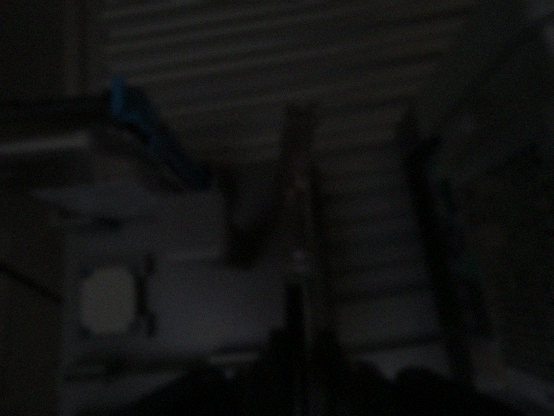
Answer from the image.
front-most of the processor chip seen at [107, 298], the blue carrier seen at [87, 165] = The blue carrier
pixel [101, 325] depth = 25.8 cm
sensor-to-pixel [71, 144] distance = 14.5 cm
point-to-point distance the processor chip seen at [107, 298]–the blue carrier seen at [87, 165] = 13.8 cm
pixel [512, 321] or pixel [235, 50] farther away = Pixel [235, 50]
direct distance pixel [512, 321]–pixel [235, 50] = 30.3 cm
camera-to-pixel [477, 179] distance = 20.1 cm
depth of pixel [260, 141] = 30.0 cm
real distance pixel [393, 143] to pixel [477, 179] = 9.8 cm
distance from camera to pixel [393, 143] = 28.8 cm
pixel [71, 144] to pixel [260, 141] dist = 17.5 cm
